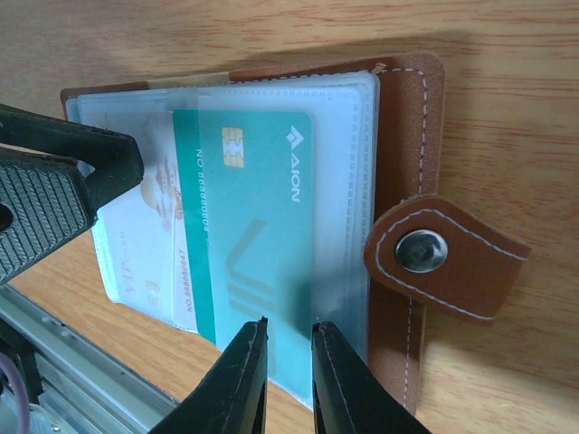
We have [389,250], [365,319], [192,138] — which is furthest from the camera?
[192,138]

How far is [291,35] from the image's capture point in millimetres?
96

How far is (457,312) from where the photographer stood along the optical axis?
7.4cm

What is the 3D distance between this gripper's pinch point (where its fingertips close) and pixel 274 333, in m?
0.014

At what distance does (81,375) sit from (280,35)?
10.35 inches

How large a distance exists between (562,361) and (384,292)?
0.143 feet

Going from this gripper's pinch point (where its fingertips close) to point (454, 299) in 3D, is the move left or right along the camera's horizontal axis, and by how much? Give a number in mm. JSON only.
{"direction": "right", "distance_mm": 34}

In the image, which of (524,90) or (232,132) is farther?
(232,132)

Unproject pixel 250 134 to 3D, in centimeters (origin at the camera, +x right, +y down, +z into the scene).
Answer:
(-1.0, -2.1, 9.4)

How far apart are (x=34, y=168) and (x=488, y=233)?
91 mm

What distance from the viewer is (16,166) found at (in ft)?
0.236

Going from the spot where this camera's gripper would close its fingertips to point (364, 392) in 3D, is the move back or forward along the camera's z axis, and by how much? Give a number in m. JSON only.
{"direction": "back", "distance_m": 0.038}

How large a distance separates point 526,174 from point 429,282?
0.033 meters

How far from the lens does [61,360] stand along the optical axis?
25.9 centimetres

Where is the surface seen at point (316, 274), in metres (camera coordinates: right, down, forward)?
(0.008, 0.016, 0.092)

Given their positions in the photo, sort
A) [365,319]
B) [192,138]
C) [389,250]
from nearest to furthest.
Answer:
1. [389,250]
2. [365,319]
3. [192,138]

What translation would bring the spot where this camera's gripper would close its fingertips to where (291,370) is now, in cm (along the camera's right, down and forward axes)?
(0.1, 1.4, 1.2)

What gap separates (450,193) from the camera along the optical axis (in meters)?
0.086

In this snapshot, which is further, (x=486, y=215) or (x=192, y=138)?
(x=192, y=138)

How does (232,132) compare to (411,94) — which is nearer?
(411,94)

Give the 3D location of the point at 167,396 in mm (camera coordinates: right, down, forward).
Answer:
(-73, 111, 216)

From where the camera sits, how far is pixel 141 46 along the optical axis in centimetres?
12.8

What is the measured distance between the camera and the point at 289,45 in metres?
0.097

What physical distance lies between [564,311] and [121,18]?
0.533ft

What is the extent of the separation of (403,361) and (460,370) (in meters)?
0.016

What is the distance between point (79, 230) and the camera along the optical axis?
7.9cm

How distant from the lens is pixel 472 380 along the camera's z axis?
96 mm
